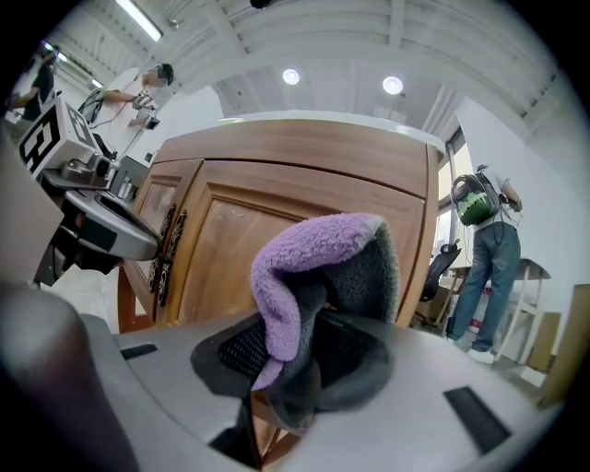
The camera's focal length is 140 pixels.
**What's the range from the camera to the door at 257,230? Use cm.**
About 12.9 cm from the camera.

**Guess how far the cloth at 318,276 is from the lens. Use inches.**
3.7 in or so.

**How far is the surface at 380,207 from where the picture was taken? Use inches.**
Estimated at 3.9 in.

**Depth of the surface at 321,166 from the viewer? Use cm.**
Close to 11.8 cm.

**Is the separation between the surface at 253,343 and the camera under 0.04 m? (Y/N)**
N

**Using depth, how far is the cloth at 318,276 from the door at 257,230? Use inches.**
approx 2.8 in

